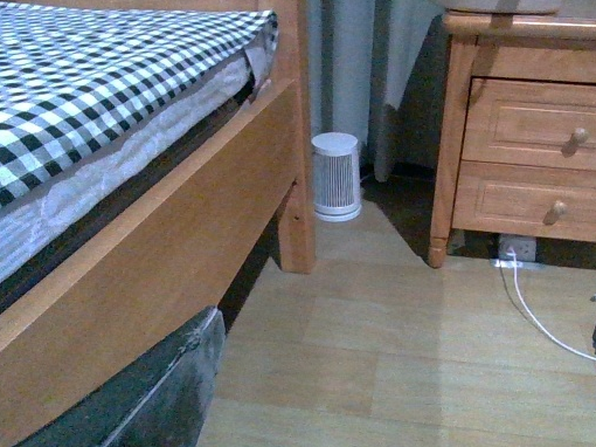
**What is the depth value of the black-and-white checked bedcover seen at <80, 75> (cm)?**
The distance between the lens and the black-and-white checked bedcover seen at <80, 75> is 35.8cm.

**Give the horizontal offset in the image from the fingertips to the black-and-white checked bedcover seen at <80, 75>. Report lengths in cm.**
Seen from the wrist camera, the black-and-white checked bedcover seen at <80, 75> is offset from the fingertips by 23.1cm to the left.

